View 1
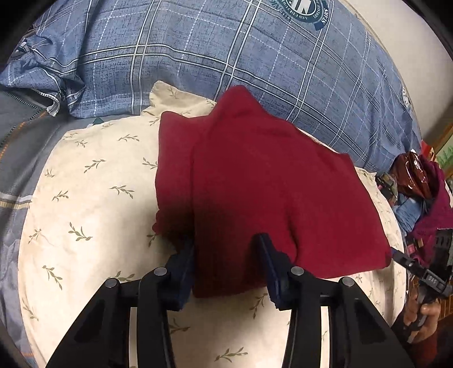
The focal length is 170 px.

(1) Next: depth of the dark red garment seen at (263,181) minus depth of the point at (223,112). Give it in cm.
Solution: -3.7 cm
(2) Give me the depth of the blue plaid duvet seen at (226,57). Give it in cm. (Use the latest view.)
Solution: 21.2 cm
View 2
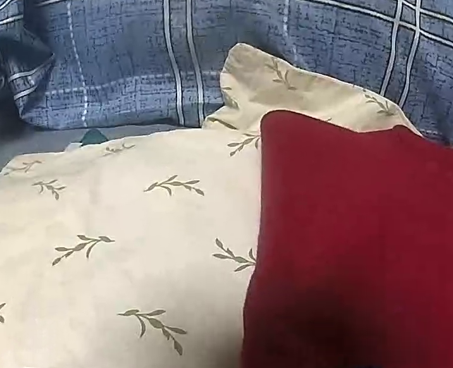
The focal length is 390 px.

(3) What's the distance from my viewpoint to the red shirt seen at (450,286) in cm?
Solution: 11.2 cm
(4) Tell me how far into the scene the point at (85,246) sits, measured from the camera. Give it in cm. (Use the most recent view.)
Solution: 15.2 cm
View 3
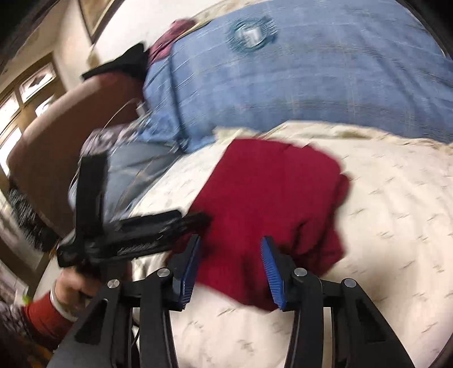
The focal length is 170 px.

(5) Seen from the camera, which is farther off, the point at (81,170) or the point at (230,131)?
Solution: The point at (230,131)
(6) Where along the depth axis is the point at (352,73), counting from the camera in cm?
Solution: 25.9 cm
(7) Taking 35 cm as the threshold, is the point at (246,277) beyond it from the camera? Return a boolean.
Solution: False
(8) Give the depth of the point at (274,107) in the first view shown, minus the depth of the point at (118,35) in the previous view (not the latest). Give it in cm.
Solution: 4.5 cm
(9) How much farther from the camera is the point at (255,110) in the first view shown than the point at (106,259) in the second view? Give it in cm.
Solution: 5.9 cm
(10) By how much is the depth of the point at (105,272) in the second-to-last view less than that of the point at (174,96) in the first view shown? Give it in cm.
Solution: 8.5 cm
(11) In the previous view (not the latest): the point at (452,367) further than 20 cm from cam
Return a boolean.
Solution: False
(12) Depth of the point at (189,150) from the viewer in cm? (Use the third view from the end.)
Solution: 14.8 cm
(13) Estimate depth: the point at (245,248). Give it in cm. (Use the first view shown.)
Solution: 11.7 cm
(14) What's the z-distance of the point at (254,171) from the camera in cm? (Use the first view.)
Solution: 15.3 cm
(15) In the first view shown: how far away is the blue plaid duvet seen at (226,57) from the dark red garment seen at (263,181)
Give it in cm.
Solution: 21.0 cm
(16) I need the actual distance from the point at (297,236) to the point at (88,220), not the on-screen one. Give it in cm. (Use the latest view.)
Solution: 19.0 cm
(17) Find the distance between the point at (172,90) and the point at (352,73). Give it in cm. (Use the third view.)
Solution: 57.9 cm
